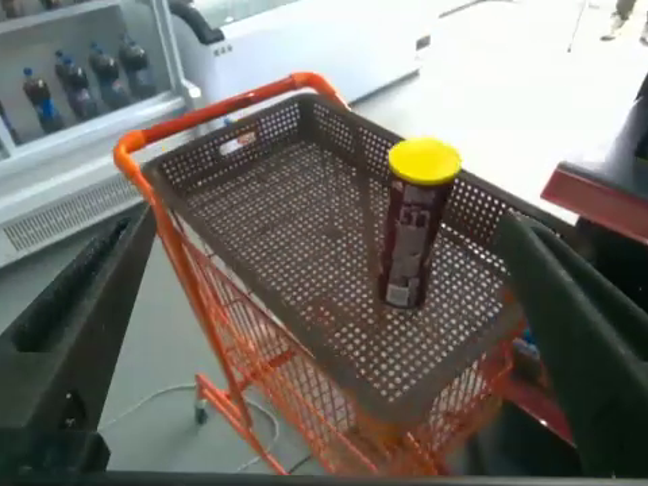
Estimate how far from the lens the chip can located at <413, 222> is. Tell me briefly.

From the viewpoint of this photo, the chip can located at <413, 222> is 18.2 inches away.

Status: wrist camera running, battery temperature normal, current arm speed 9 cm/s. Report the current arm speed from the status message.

9 cm/s

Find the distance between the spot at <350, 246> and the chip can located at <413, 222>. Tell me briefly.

The distance from the spot at <350, 246> to the chip can located at <413, 222> is 7.5 inches.

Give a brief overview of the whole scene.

An orange shopping cart with a dark perforated basket on top stands in what looks like a store. A dark canister with a yellow lid stands in the basket. Behind the cart are a shelf of dark drink bottles and a white freezer-like unit.

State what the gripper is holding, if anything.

The gripper isn't holding anything; its jaws are open.

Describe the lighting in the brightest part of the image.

Very bright and overexposed

